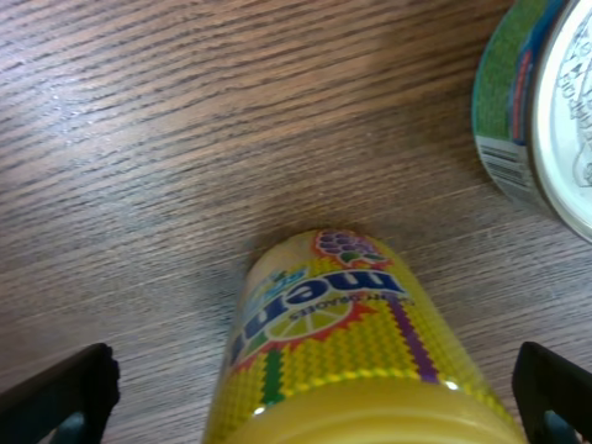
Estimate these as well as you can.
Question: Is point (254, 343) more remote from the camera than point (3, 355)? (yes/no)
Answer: no

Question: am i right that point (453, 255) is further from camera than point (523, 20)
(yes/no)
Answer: yes

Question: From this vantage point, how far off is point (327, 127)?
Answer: 11.6 cm

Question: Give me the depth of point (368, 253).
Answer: 10.4 cm

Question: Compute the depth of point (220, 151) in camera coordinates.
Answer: 11.9 cm

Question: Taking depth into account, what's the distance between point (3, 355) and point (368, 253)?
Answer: 12.9 cm

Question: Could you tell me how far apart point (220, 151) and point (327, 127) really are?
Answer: 3.2 cm

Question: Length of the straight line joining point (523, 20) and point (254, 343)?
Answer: 9.6 cm

